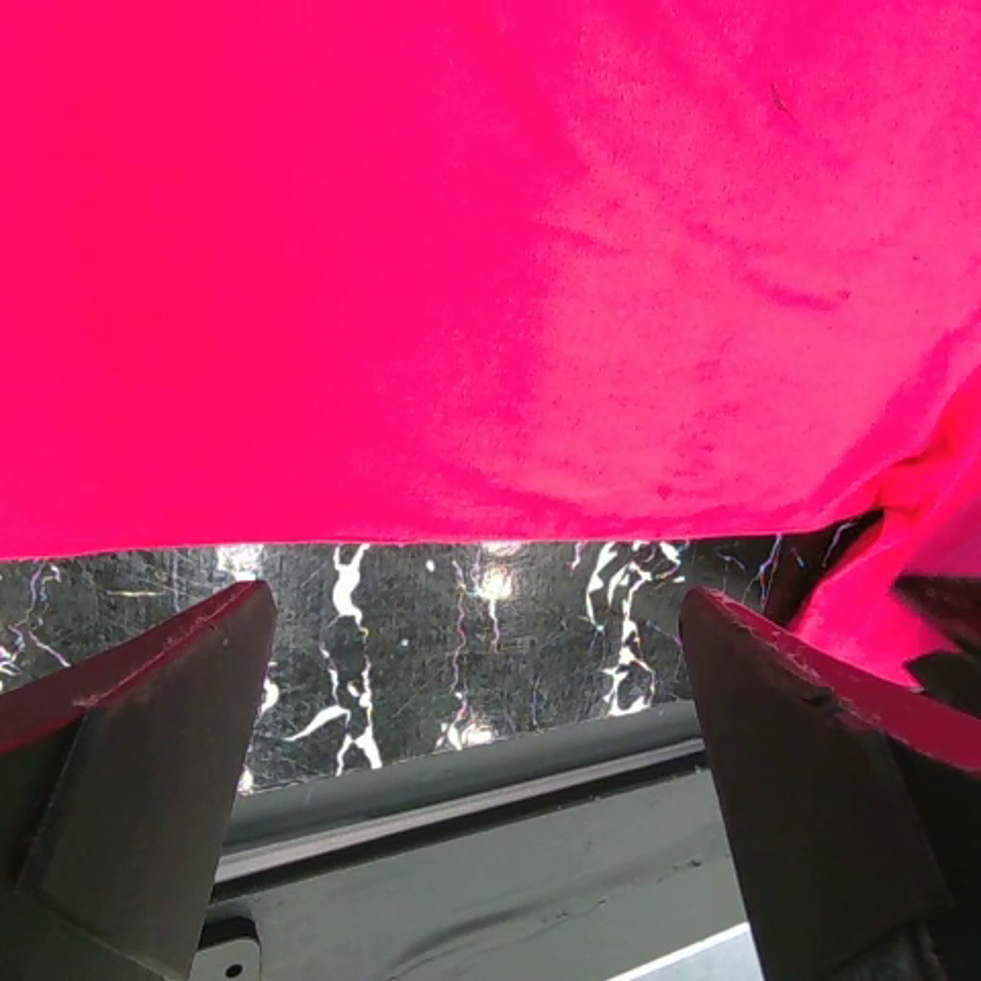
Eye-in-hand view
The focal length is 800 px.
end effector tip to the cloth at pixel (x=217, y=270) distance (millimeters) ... 117
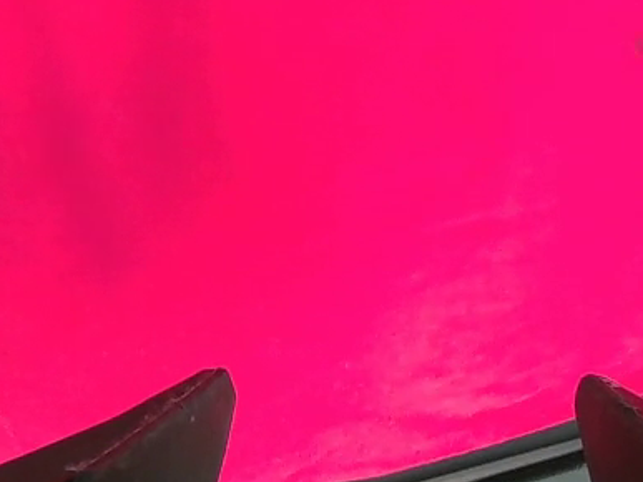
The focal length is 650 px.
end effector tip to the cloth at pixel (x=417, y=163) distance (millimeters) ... 115
